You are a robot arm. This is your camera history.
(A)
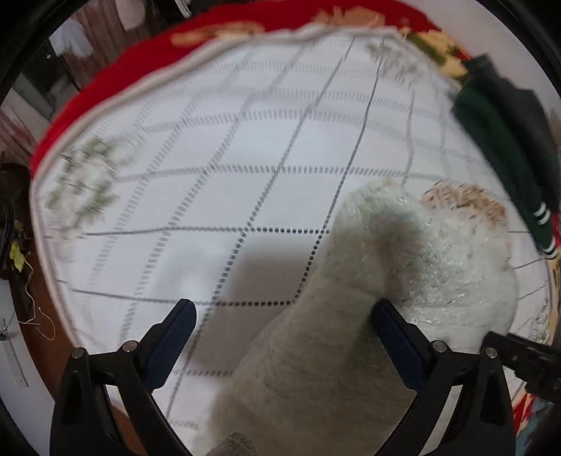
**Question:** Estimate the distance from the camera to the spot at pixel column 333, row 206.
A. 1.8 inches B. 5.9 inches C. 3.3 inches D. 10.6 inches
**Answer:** B.

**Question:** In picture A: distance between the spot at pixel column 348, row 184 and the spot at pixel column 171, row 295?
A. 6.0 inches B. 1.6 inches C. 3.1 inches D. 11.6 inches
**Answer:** A.

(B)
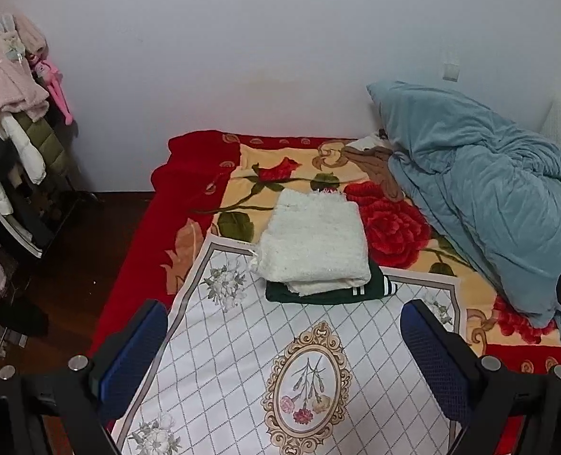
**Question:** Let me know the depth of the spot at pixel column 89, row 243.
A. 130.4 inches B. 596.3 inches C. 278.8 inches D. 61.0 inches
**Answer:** D.

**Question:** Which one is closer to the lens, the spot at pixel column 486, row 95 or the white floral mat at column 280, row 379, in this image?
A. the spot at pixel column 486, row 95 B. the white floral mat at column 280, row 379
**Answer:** B.

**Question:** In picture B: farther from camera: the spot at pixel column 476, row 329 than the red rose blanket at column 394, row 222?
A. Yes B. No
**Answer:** B.

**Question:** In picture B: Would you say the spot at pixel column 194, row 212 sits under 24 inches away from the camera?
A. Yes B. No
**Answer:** B.

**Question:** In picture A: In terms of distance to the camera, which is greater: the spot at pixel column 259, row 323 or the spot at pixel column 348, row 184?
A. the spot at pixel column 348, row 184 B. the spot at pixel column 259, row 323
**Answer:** A.

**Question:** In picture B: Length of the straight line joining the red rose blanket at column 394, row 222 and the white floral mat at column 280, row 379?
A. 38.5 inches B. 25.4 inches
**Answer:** B.

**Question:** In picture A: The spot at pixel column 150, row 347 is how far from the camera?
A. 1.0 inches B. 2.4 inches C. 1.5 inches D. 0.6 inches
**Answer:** B.

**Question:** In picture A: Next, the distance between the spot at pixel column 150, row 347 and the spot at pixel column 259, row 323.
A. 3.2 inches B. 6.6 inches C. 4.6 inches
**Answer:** A.

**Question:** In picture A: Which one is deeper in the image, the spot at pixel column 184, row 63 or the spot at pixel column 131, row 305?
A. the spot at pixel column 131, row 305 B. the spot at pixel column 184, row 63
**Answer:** B.

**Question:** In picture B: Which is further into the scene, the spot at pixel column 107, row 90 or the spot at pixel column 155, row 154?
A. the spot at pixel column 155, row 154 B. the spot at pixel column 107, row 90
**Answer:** A.

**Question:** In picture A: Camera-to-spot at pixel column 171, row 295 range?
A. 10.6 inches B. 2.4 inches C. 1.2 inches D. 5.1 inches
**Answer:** D.

